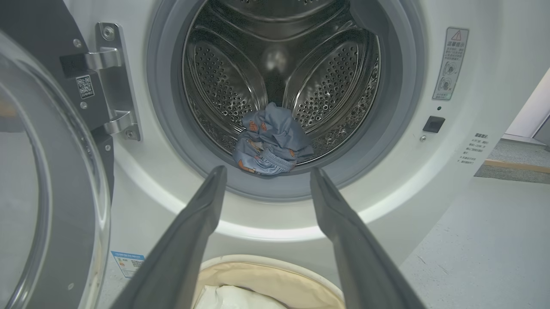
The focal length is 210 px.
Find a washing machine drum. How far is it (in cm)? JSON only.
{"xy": [308, 55], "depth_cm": 57.1}
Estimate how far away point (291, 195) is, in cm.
36.4
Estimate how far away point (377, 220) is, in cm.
35.9
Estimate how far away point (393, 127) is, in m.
0.285
